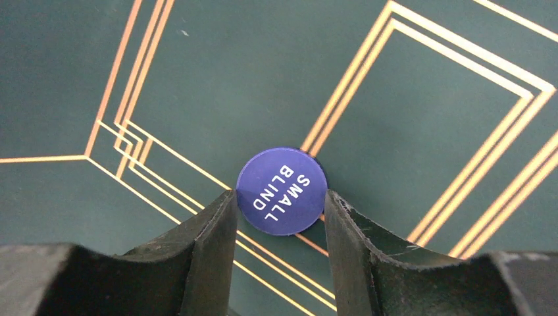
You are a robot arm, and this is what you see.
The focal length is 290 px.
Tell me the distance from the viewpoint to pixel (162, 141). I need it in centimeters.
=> Approximately 17.3 centimetres
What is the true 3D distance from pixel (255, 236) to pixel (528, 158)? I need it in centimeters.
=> Approximately 14.0 centimetres
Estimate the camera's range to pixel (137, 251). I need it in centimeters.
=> Approximately 7.4 centimetres
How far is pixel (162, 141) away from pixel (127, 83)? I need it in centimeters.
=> Approximately 4.1 centimetres
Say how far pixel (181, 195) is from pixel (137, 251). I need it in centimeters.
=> Approximately 10.6 centimetres
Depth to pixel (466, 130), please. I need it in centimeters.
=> Approximately 13.0 centimetres
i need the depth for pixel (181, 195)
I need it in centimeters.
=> Approximately 17.7 centimetres
